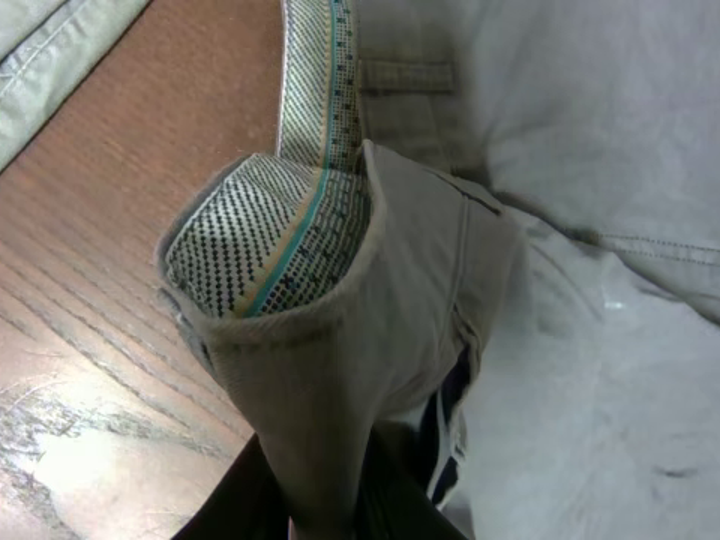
The distance between the lens and the surface at [80, 486] is 18.1 cm.
Going straight from the surface at [443, 126] to the surface at [80, 486] covers 21.7 cm.
Of the surface at [90, 486] and the surface at [443, 126], the one sitting further away is the surface at [443, 126].
Relative to the camera, the surface at [197, 92] sits at a depth of 19.5 cm.
